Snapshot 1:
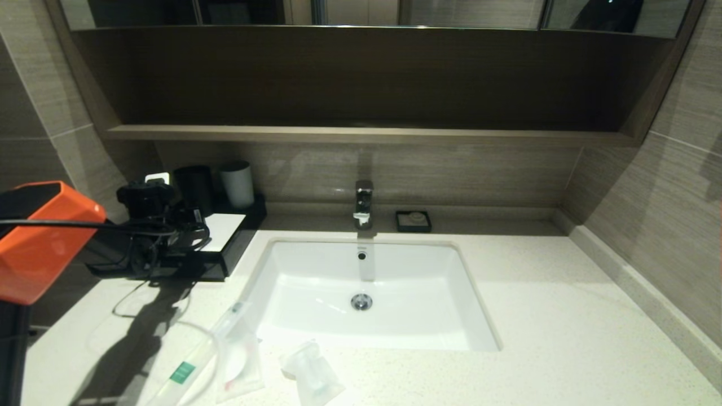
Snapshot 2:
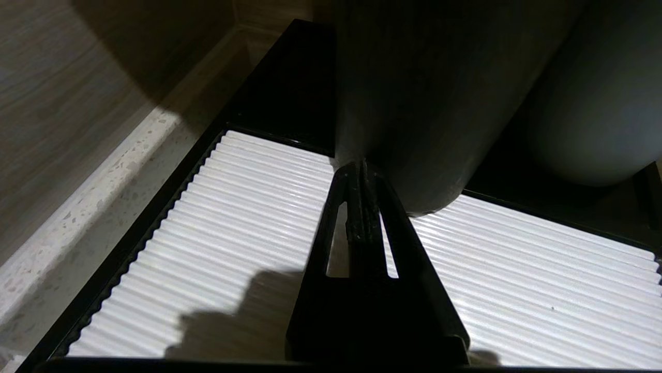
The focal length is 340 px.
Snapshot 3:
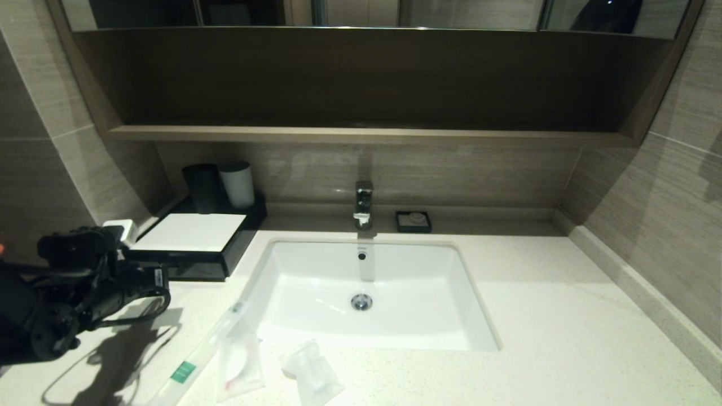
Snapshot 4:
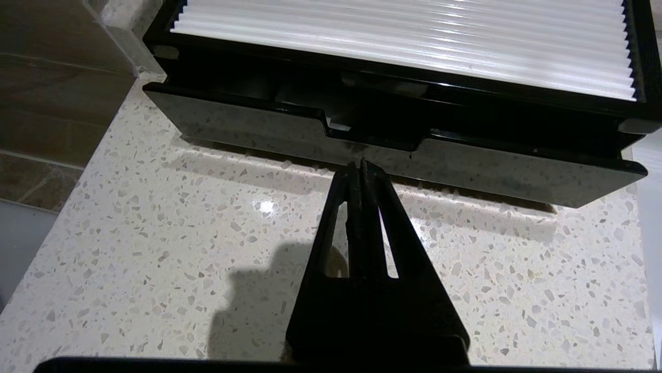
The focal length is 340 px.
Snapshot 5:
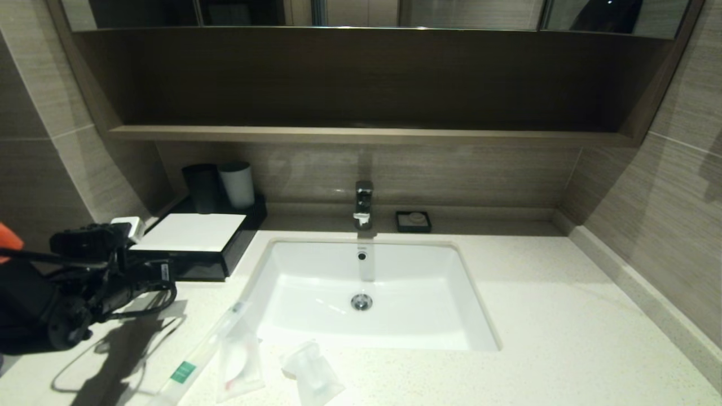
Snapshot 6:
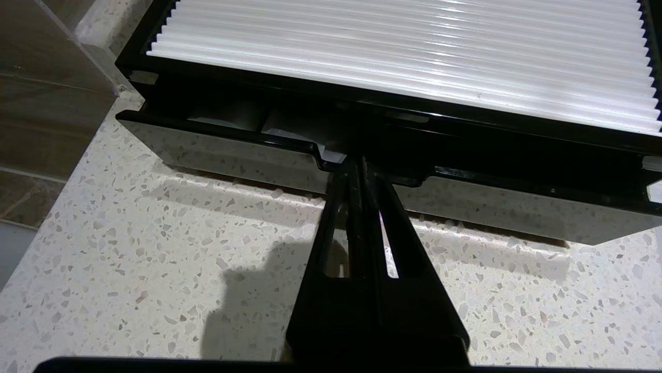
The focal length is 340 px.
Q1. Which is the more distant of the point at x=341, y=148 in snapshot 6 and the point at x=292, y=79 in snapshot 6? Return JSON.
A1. {"value": "point at x=341, y=148 in snapshot 6"}

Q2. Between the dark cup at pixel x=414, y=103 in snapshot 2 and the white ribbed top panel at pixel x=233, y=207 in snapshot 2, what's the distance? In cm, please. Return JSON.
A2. {"value_cm": 9}

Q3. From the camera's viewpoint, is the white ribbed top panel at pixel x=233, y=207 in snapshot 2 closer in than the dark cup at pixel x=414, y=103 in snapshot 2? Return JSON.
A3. {"value": false}

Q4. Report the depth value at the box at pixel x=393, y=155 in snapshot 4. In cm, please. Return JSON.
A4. {"value_cm": 16}

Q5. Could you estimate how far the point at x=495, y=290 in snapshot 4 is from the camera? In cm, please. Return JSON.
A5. {"value_cm": 17}

